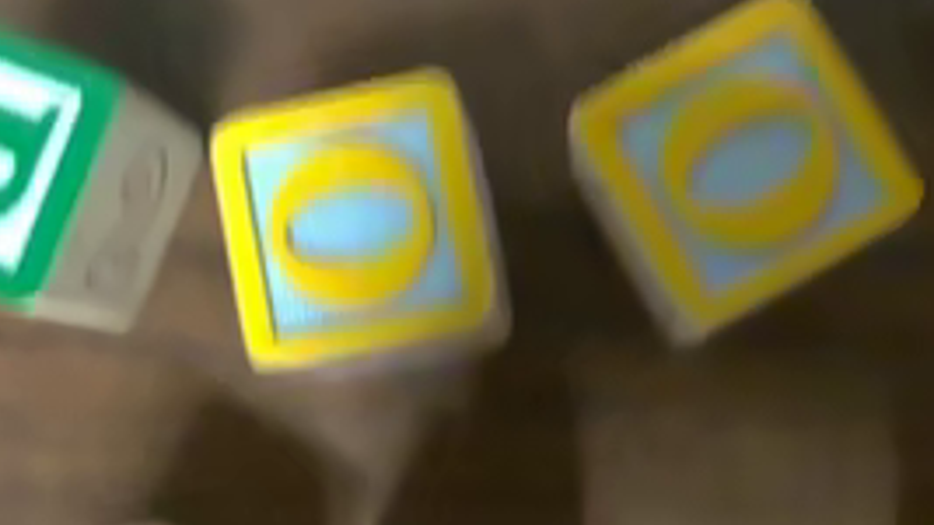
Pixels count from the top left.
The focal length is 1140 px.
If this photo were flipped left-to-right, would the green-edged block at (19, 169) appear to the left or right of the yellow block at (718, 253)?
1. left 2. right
2
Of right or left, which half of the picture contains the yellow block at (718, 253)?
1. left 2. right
2
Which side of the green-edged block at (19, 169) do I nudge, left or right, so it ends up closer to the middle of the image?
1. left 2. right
1
